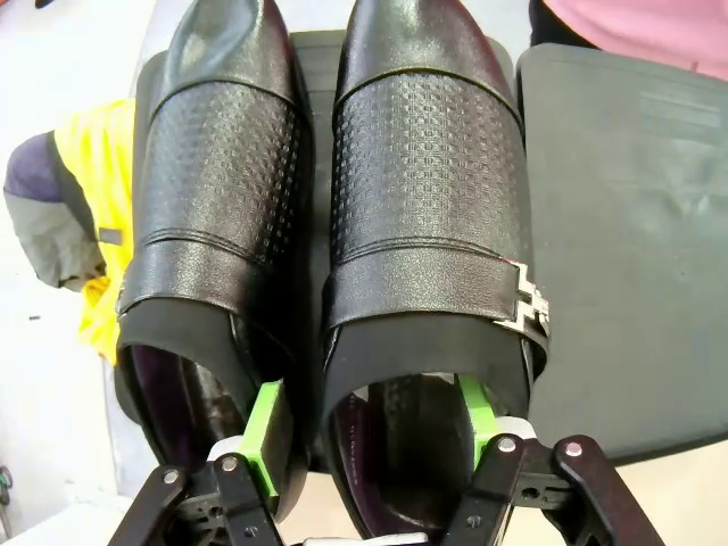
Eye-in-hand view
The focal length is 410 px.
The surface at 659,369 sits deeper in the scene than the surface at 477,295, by 9 centimetres.
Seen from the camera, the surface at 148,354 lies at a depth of 15 centimetres.
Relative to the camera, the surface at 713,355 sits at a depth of 20 centimetres.
